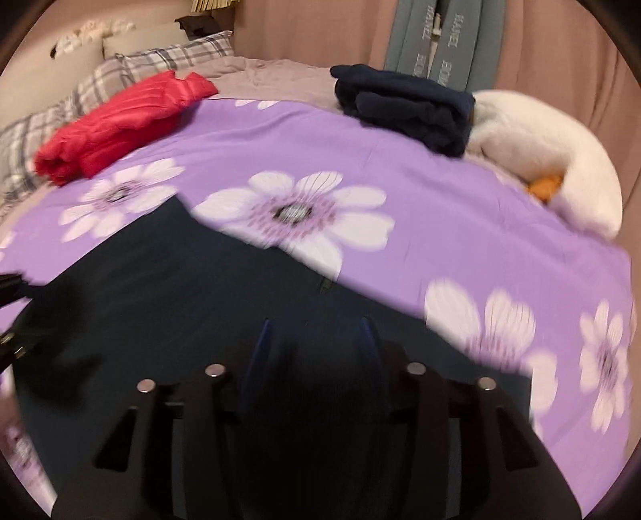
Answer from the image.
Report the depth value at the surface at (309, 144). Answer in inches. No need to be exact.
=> 17 in
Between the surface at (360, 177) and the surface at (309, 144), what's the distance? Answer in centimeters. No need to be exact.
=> 12 cm
